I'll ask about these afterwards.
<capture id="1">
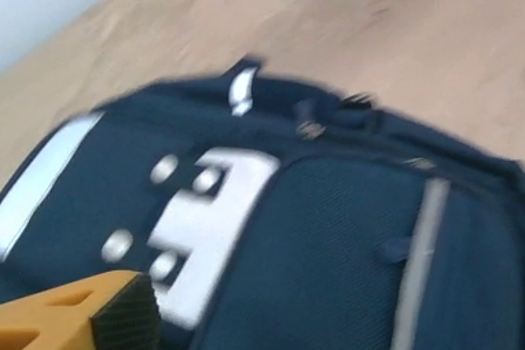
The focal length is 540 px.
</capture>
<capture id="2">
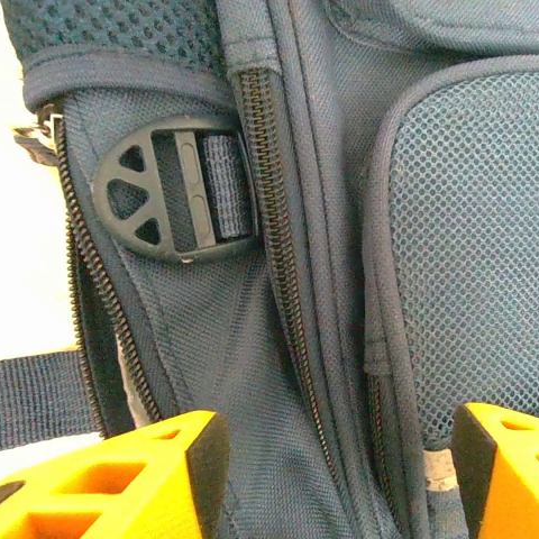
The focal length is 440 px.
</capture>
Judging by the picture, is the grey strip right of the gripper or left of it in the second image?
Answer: Left
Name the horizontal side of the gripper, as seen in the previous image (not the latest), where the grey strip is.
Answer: Right
